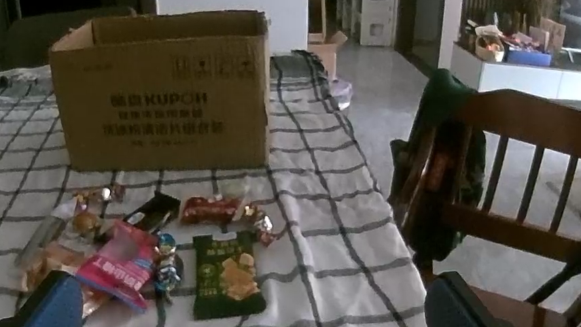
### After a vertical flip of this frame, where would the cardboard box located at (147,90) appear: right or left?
left

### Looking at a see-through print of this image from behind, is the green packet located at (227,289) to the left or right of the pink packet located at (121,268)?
left

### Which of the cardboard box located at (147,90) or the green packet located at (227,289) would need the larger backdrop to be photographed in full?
the cardboard box

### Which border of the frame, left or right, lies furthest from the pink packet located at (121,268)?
right

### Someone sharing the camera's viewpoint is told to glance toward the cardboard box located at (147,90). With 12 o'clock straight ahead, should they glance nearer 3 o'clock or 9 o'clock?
9 o'clock

